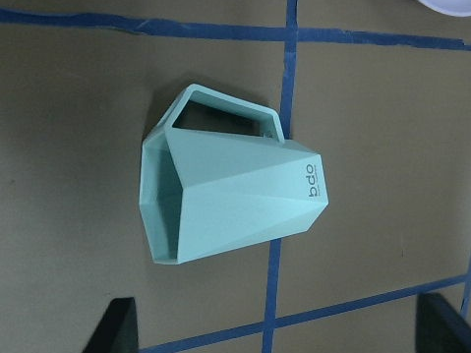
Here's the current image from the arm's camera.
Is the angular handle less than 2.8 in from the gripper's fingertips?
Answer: Nope.
